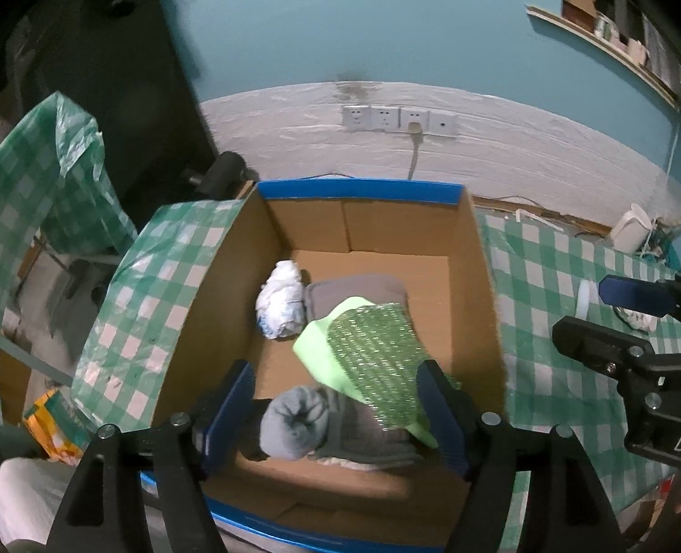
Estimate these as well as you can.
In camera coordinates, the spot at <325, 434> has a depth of 0.175 m.
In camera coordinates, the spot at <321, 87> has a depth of 0.670 m.
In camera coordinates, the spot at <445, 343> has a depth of 0.267 m.
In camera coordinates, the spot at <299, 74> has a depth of 0.639 m.
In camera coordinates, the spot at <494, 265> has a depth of 0.293 m.
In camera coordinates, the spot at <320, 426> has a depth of 0.183 m.
